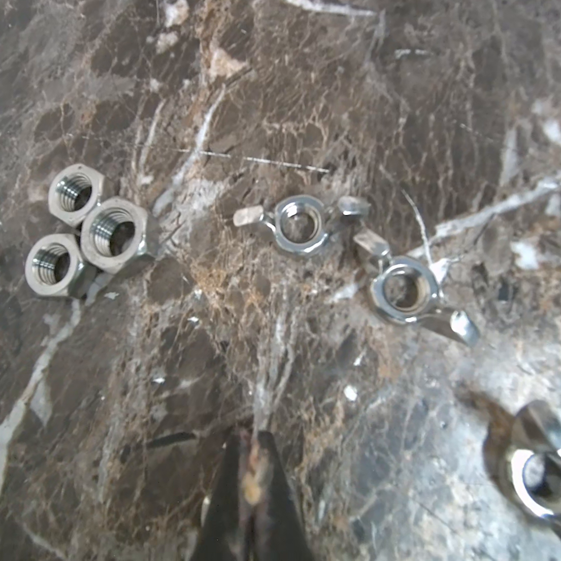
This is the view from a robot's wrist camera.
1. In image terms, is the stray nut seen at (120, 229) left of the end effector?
yep
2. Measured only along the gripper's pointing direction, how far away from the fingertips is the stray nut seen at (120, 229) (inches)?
approximately 2.3 inches
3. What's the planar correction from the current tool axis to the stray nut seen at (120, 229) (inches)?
1.9 inches to the left, 1.5 inches up
